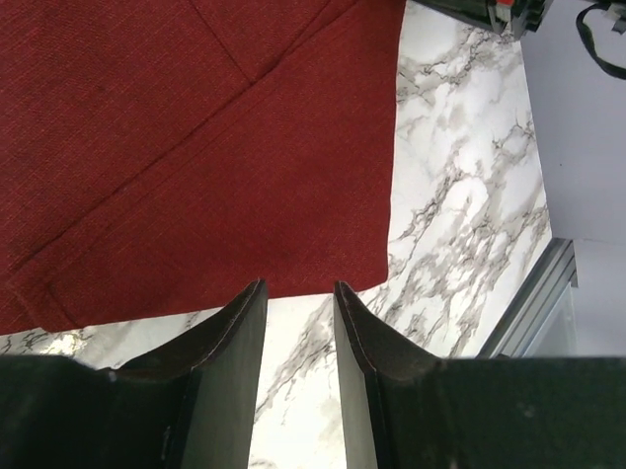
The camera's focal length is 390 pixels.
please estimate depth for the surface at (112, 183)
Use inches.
6.8
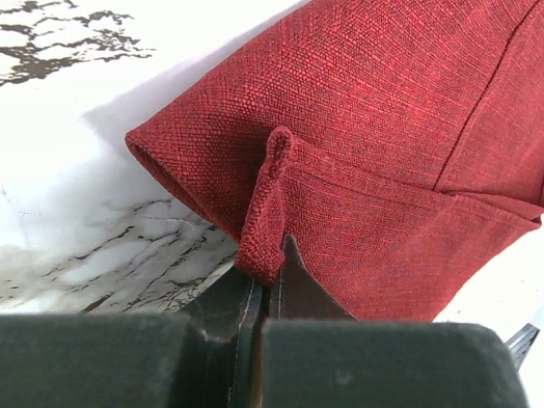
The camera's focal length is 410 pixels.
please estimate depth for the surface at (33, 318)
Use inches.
1.4
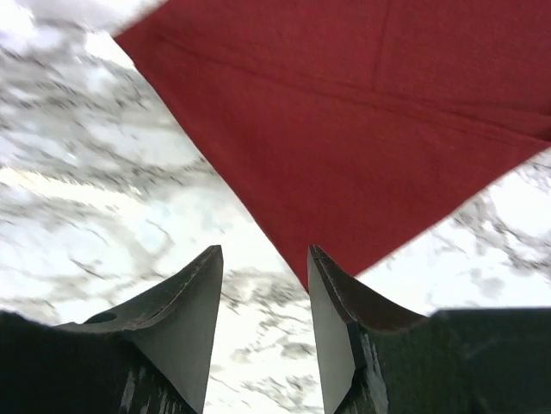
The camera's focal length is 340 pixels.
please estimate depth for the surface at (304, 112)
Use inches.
8.9
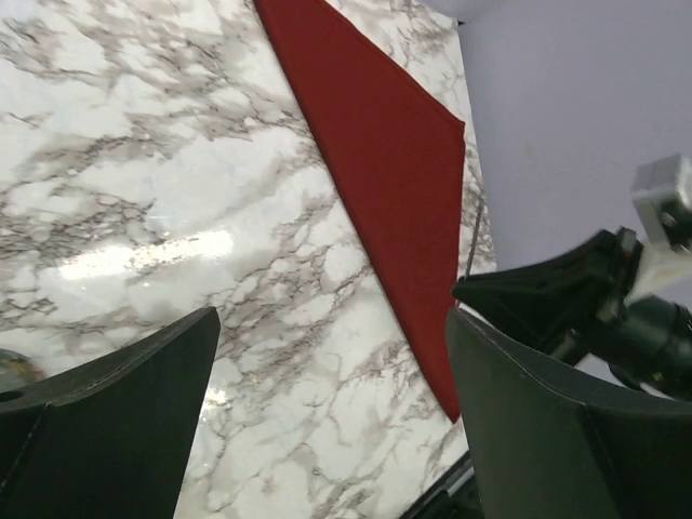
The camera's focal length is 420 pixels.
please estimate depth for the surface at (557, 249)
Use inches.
28.8
